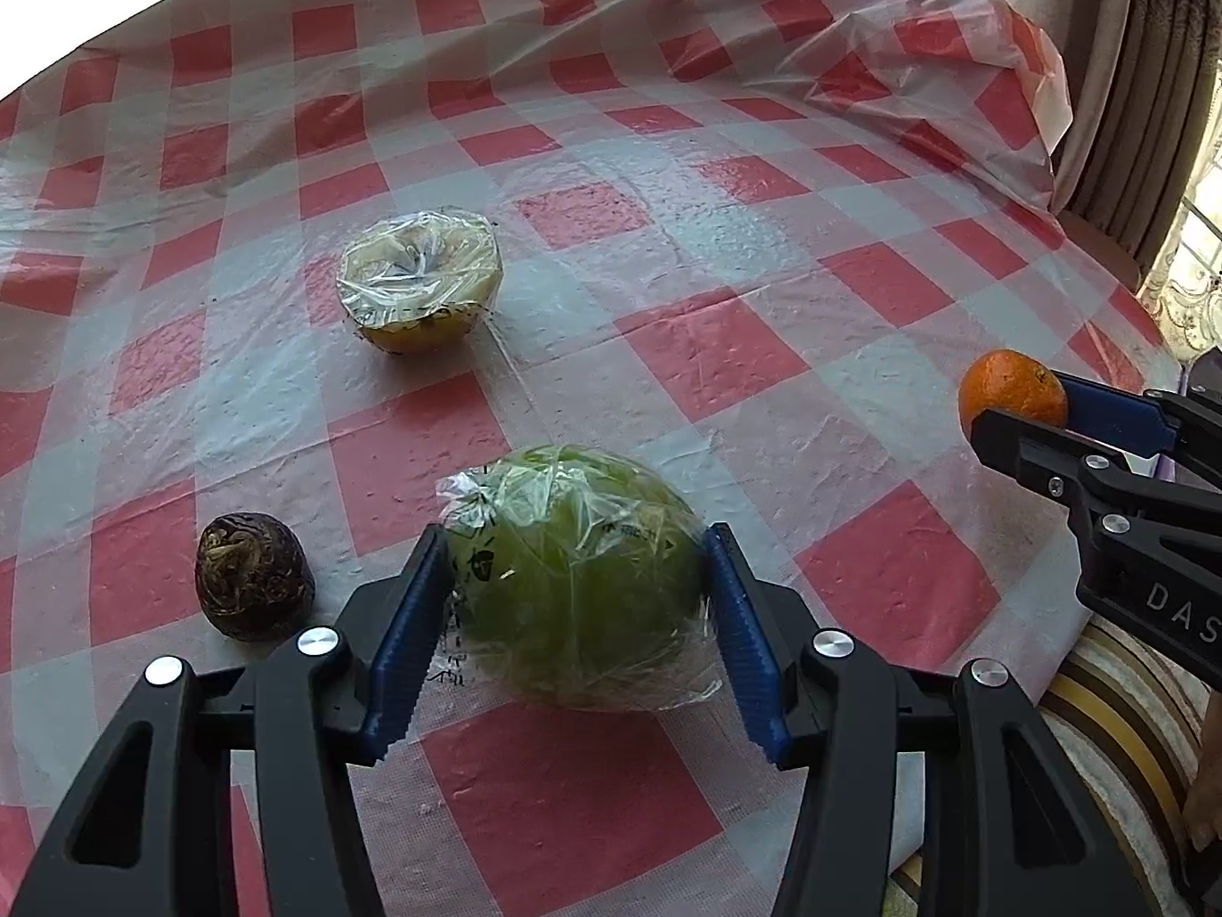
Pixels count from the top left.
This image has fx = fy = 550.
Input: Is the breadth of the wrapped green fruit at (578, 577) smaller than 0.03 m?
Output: no
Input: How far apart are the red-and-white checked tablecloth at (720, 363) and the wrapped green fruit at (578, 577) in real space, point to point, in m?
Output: It's about 0.123 m.
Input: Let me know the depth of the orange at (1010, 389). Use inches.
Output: That's 5.0 in.
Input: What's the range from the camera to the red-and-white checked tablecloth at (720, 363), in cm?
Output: 19.7 cm from the camera.
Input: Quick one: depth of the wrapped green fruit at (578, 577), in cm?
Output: It's roughly 9.4 cm from the lens.
